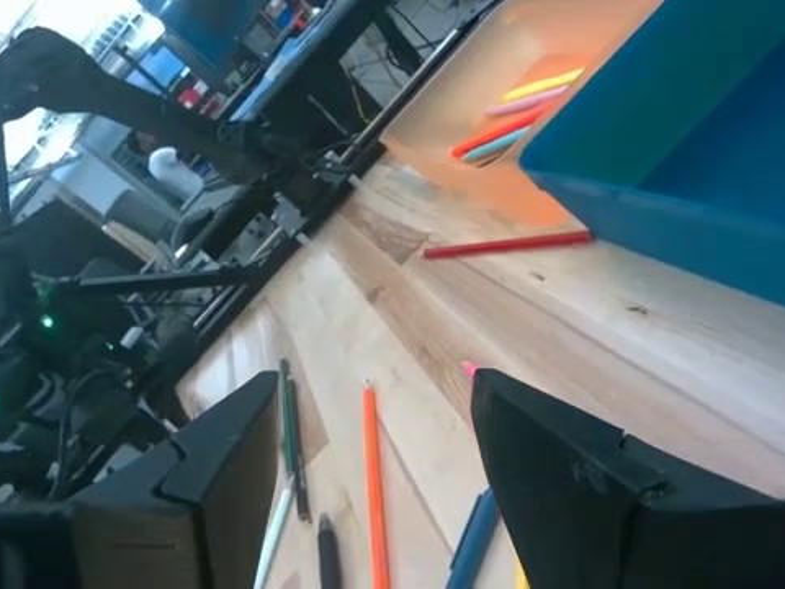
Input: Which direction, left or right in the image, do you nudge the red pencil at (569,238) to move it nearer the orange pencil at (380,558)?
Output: left
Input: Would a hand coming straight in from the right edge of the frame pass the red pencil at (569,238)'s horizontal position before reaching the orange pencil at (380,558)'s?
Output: yes
